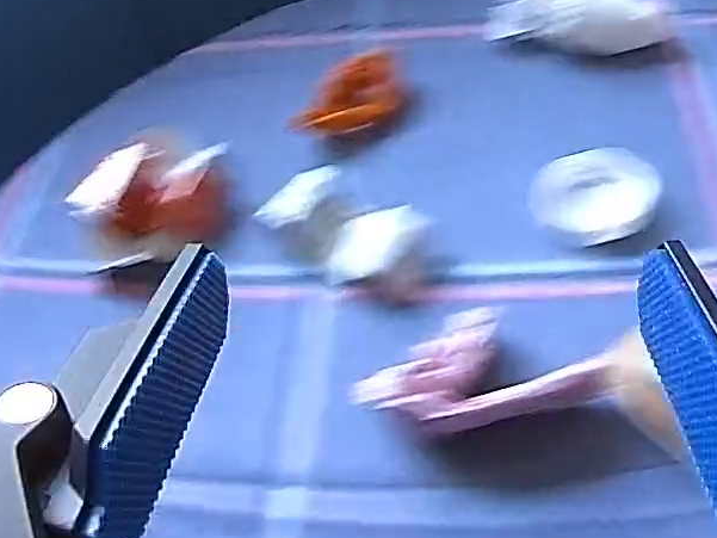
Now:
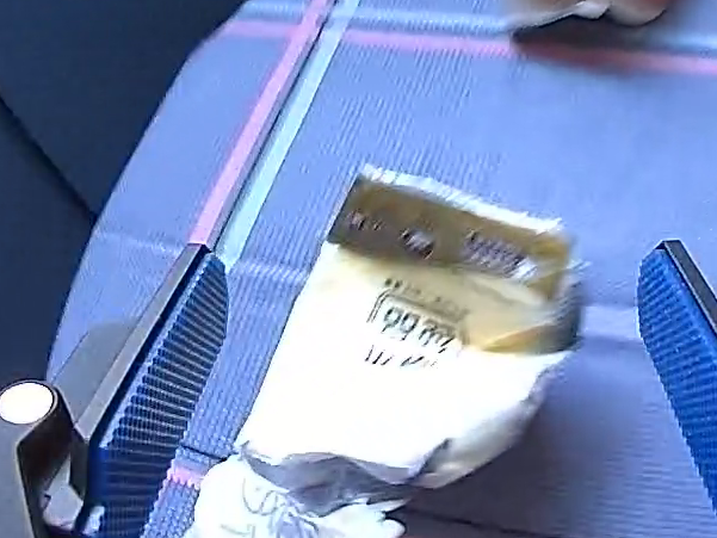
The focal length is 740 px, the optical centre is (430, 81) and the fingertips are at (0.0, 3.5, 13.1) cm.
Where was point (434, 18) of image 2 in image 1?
[61, 265]
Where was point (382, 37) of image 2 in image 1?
[29, 281]
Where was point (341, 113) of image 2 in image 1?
out of view
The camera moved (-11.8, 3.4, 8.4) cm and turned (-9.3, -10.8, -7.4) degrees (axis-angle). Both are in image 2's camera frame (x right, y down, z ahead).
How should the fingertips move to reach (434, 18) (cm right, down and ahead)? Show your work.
In image 1: (61, 265)
Lens distortion: too large to triangulate
Estimated depth ≈ 24.8 cm
Right of the camera = (x - centre x) * depth / focal length = (434 - 430) * 24.8 / 740 = 0.1 cm
Down from the camera = (y - centre y) * depth / focal length = (18 - 81) * 24.8 / 740 = -2.1 cm
From the fingertips = (right, down, depth) - fingertips = (0.1, -2.1, 24.8) - (0.0, 3.5, 13.1) = (0.1, -5.6, 11.7) cm
Is that point where the fingertips would close? no
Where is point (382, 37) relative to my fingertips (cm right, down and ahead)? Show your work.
In image 1: (29, 281)
Lens distortion: too large to triangulate
Estimated depth ≈ 24.6 cm
Right of the camera = (x - centre x) * depth / focal length = (382 - 430) * 24.6 / 740 = -1.6 cm
Down from the camera = (y - centre y) * depth / focal length = (37 - 81) * 24.6 / 740 = -1.5 cm
From the fingertips = (right, down, depth) - fingertips = (-1.6, -1.5, 24.6) - (0.0, 3.5, 13.1) = (-1.6, -5.0, 11.5) cm
Is that point where the fingertips would close? no
